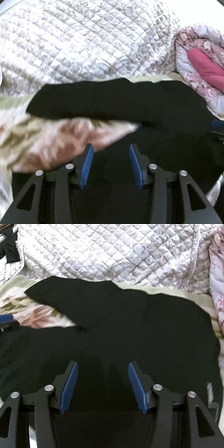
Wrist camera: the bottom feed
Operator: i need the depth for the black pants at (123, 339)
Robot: I'd estimate 223mm.
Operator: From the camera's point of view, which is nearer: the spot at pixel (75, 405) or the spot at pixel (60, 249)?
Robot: The spot at pixel (75, 405) is nearer.
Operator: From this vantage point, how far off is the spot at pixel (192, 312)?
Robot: The depth is 249mm.
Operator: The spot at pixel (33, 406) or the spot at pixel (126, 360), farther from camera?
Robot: The spot at pixel (126, 360) lies farther out.
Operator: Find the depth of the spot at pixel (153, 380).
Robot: The spot at pixel (153, 380) sits about 165mm away.
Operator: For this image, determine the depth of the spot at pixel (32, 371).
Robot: Estimated at 188mm.
